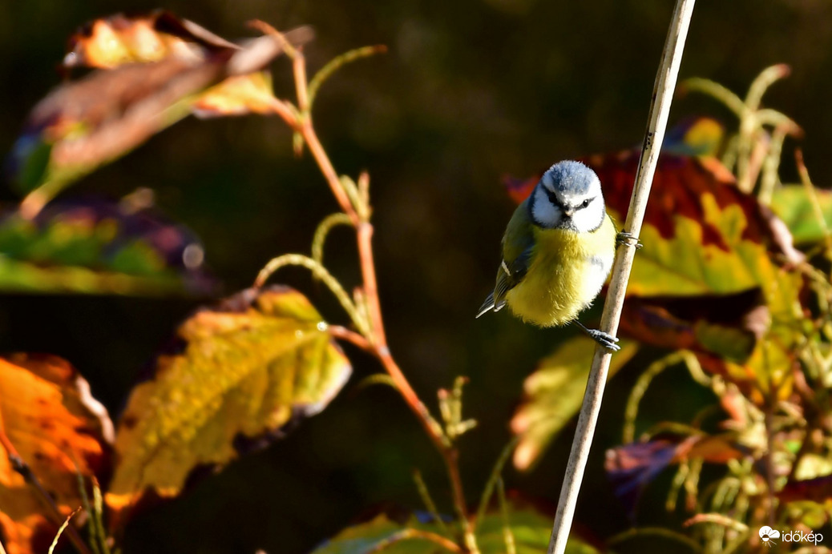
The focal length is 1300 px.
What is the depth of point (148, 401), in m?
0.464
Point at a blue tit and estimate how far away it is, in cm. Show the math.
Pixel: (556, 250)
Opposite edges: (540, 326), (578, 162)
Span in pixels = sqrt((578 - 540)**2 + (326 - 162)**2) = 168 px
Real span ~ 8.2 cm
Depth = focal length * real span / span in pixels = 1300 * 8.2 / 168 = 63.5 cm
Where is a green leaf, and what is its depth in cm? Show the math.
Pixel: (226, 390)
Opposite edges: (107, 495), (320, 316)
Span in pixels = sqrt((320 - 107)**2 + (495 - 316)**2) = 278 px
Real span ~ 10.1 cm
Depth = focal length * real span / span in pixels = 1300 * 10.1 / 278 = 47.2 cm
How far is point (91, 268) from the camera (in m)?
0.449
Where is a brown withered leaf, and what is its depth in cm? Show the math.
Pixel: (131, 91)
Opposite edges: (11, 158), (308, 29)
Span in pixels = sqrt((308 - 11)**2 + (158 - 29)**2) = 324 px
Real span ~ 11.0 cm
Depth = focal length * real span / span in pixels = 1300 * 11.0 / 324 = 44.1 cm
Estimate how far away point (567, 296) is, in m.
0.623
